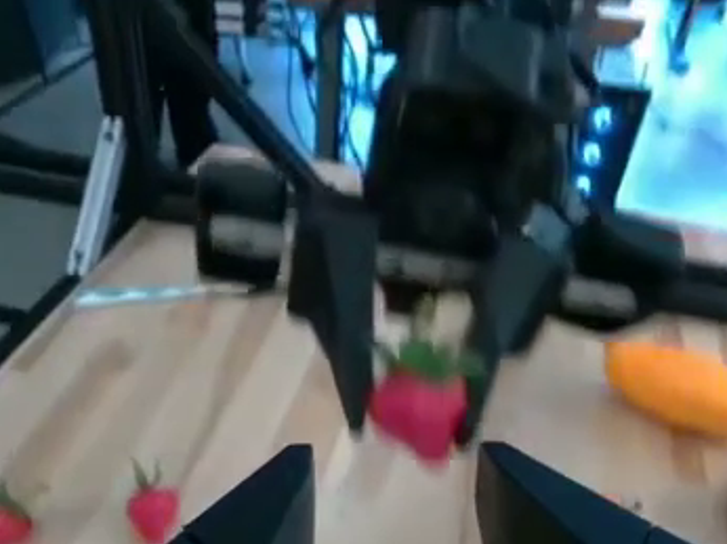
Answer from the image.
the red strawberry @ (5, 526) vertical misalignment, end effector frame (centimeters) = 18 down
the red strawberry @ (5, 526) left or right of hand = left
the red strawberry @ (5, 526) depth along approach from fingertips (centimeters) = 25
